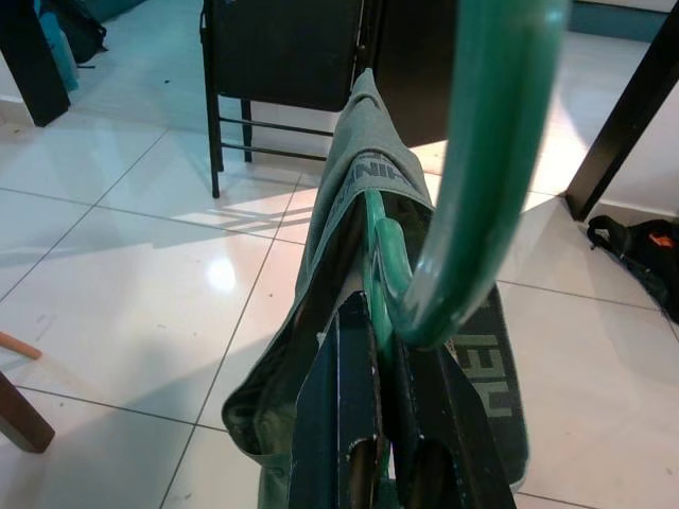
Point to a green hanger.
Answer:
(499,179)

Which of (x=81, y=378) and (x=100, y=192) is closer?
(x=81, y=378)

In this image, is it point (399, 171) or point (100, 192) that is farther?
point (100, 192)

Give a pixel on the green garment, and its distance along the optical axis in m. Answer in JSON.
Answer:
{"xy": [350, 212], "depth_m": 0.131}

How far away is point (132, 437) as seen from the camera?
2.570 feet

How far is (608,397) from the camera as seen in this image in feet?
3.005

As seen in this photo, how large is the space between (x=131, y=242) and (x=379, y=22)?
87.6 centimetres

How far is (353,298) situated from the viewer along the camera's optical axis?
0.090m

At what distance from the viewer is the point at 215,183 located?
1231mm

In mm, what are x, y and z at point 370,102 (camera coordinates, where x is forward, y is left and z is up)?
(210, -16, 72)

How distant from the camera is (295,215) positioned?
124.0 cm

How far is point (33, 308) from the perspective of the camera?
938 mm

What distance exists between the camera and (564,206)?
54.86 inches

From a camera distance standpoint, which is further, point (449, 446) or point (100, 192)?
point (100, 192)

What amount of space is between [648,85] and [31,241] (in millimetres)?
1616

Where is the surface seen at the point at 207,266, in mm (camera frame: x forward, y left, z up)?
(1068, 324, -40)

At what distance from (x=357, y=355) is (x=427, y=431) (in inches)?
0.67

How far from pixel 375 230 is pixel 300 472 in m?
0.058

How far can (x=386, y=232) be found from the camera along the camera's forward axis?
9.3 cm
